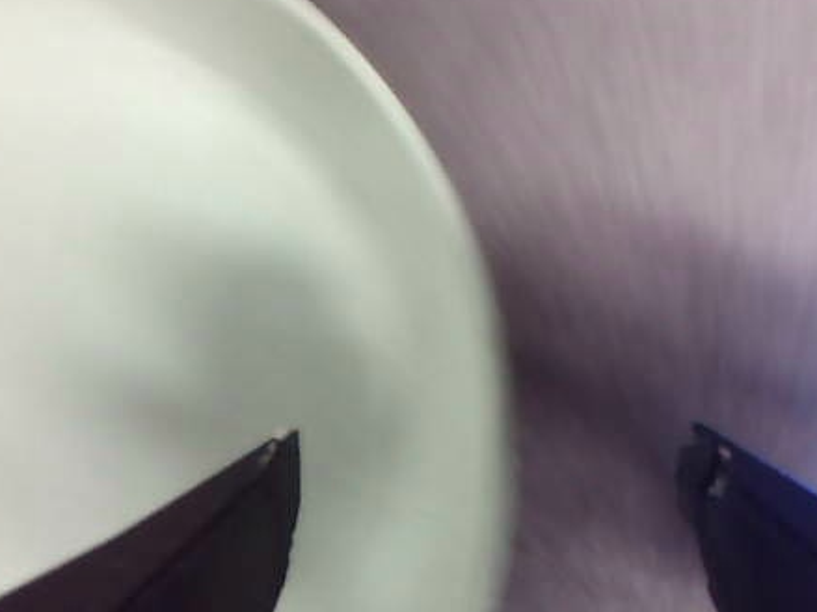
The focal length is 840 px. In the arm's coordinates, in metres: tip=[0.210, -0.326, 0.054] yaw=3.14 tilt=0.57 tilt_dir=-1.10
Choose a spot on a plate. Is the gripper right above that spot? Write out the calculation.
Plate: at (127, 287)
Going straight down, the gripper lands at: (550, 446)
Offset right in the picture: about -0.096 m
Offset up in the picture: about 0.036 m
Picture right, in the arm's axes = (cos(yaw), sin(yaw)) = (cos(3.14), sin(3.14)) = (-1.000, 0.002)
Picture up, in the arm's axes = (-sin(yaw), cos(yaw)) = (-0.002, -1.000)
Move = offset right * picture right + offset up * picture up = -0.096 * (-1.000, 0.002) + 0.036 * (-0.002, -1.000) = (0.096, -0.036) m
Goal = tip + move = (0.210, -0.326) + (0.096, -0.036) = (0.306, -0.362) m
Distance to move = sqrt(0.096^2 + (-0.036)^2) = 0.103 m
Lined up (within 0.02 m)? 0.103 >= 0.02, so no
